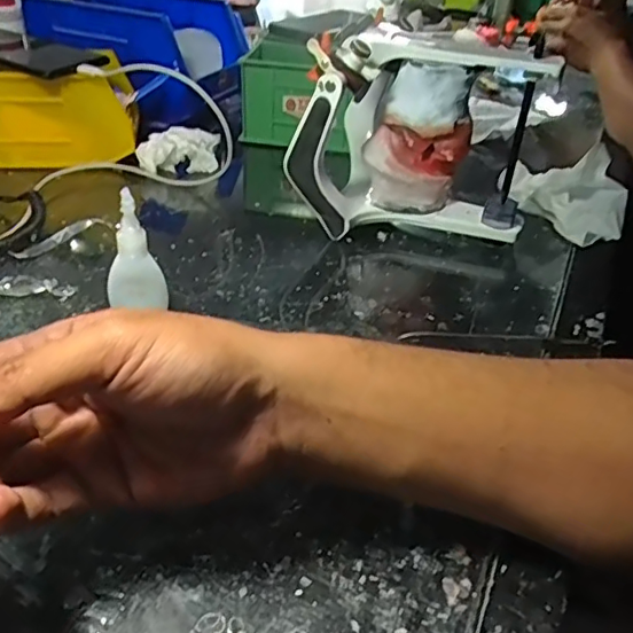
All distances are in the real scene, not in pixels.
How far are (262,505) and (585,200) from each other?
43.1 cm

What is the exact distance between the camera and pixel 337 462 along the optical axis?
0.260 meters

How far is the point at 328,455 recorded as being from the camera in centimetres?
25.8

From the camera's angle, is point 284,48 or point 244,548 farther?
point 284,48

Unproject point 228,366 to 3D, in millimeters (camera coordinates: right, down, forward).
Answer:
(-32, 18, 234)

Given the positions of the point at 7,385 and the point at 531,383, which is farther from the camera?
the point at 531,383

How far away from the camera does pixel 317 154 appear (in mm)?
469

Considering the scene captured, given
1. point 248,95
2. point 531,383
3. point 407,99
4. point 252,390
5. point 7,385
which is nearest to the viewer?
point 7,385

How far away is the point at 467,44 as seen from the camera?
113.2cm

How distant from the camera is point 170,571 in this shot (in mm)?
270

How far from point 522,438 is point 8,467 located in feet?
0.646

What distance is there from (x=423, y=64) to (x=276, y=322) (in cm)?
21.5

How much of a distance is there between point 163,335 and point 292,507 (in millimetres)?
118

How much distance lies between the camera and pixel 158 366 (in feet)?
0.728

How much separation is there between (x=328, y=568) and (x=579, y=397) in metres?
0.130

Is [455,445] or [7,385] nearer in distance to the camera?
[7,385]

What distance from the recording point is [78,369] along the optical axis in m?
0.218

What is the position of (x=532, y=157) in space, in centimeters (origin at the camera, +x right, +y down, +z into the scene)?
(27.0, -19.8, 79.8)

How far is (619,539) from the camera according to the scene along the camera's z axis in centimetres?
26.4

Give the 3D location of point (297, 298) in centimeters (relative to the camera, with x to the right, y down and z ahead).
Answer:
(-1.3, -1.3, 45.1)

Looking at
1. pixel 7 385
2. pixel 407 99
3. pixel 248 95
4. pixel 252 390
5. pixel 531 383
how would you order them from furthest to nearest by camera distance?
pixel 248 95, pixel 407 99, pixel 531 383, pixel 252 390, pixel 7 385

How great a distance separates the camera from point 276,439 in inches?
9.85

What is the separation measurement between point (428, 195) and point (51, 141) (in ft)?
1.170
